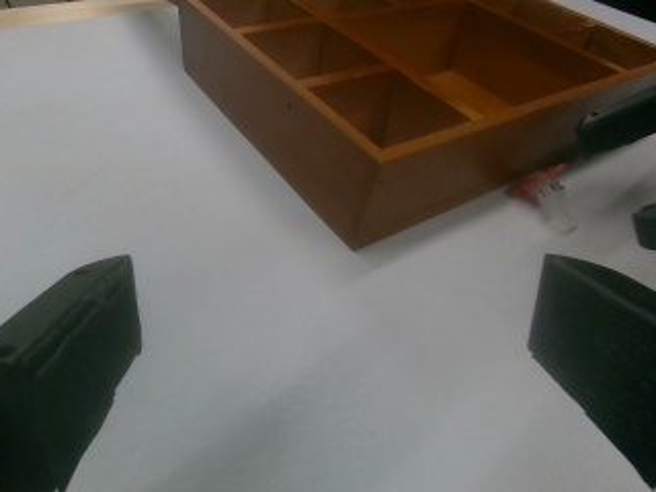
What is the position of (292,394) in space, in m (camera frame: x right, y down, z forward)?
(-0.013, 0.052, 0.156)

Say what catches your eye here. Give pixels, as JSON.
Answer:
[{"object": "ring", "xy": [548, 193]}]

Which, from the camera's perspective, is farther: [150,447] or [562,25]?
[562,25]

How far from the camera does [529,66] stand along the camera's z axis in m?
0.313

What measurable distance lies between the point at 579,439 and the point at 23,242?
230 millimetres

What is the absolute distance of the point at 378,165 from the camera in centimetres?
17.4

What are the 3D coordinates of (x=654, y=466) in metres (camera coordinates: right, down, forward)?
(0.048, 0.033, 0.070)

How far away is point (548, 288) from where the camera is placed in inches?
3.49

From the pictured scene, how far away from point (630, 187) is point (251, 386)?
0.257 metres

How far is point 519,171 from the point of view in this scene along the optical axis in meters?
0.260

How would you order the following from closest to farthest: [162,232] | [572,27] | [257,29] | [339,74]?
[162,232] → [339,74] → [257,29] → [572,27]

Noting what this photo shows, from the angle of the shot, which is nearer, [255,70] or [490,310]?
[490,310]

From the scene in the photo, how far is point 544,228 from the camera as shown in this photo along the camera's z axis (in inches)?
9.49

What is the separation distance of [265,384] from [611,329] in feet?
0.368

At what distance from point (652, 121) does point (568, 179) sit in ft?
0.169

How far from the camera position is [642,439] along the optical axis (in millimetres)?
71

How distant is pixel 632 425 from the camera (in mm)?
72

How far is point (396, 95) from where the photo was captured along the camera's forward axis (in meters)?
0.236
